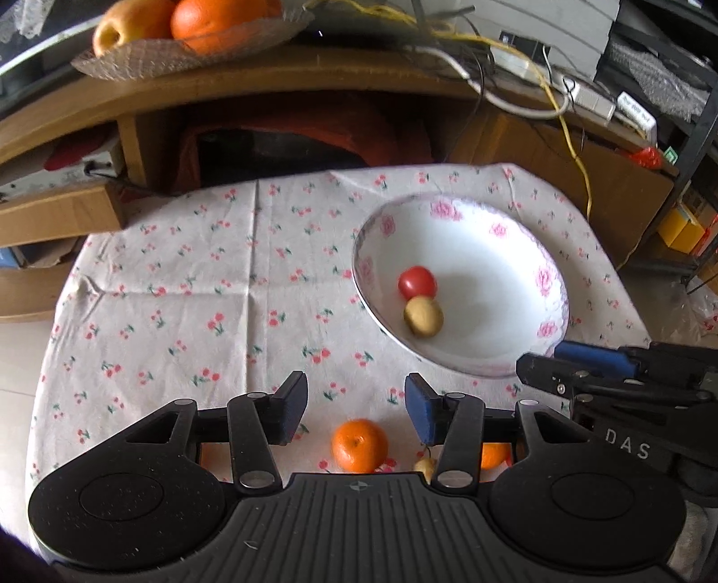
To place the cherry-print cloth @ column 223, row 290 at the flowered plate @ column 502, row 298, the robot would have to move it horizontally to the right in the image.
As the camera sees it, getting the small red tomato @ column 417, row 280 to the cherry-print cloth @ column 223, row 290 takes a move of 152 millimetres to the left, 7 millimetres down and 9 millimetres forward.
